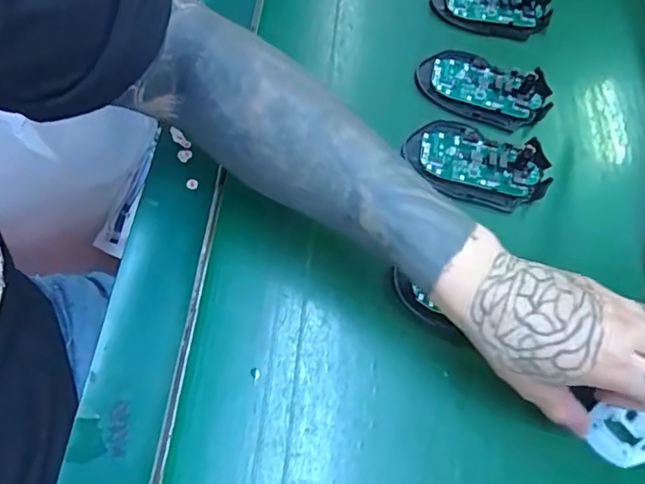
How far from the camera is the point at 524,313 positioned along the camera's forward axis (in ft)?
0.98

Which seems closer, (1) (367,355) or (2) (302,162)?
(2) (302,162)

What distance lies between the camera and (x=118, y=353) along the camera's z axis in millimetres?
331

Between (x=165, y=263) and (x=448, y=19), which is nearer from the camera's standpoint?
(x=165, y=263)

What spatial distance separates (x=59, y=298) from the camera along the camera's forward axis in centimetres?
47.3

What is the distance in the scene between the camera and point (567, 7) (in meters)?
0.59

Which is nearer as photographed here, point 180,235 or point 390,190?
point 390,190

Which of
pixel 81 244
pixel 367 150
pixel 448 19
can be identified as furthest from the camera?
pixel 81 244

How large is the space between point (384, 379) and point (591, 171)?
26.7 centimetres

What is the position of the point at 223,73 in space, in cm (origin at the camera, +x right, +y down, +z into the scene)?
(-5.6, -9.6, 30.9)

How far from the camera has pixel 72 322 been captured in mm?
449

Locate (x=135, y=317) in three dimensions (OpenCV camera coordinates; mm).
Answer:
(-119, 48, 345)

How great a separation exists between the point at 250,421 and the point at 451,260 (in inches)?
6.05

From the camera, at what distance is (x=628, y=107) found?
50.1 centimetres

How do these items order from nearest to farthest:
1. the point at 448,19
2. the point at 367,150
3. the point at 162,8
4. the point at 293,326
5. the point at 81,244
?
1. the point at 162,8
2. the point at 367,150
3. the point at 293,326
4. the point at 448,19
5. the point at 81,244

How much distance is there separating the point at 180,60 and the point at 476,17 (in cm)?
33.7

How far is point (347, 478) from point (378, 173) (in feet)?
0.60

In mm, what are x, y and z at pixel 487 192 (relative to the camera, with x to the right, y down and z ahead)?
(131, -39, 429)

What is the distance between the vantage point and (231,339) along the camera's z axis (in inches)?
13.96

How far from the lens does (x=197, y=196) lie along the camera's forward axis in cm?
39.5

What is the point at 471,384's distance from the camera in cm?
36.1

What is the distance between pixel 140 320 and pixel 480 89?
0.34 m

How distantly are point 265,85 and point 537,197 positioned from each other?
25.0 cm
